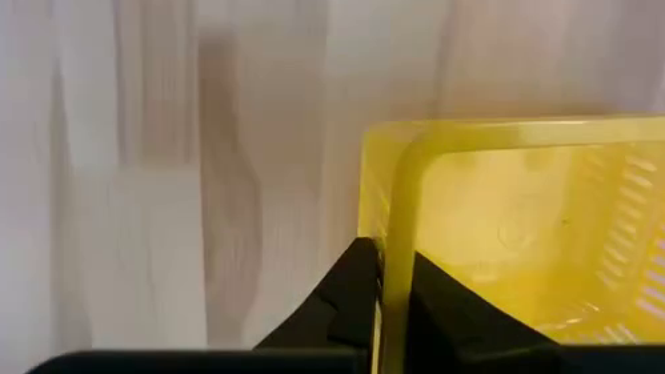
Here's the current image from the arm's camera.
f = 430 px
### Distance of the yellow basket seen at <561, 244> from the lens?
I'd estimate 182 mm.

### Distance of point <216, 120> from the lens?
I'd estimate 155 mm.

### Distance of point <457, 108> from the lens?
I'd estimate 161 mm.

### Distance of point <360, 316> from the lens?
I'd estimate 67 mm.

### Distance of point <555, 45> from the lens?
I'd estimate 159 mm.

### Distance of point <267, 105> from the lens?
I'd estimate 155 mm.

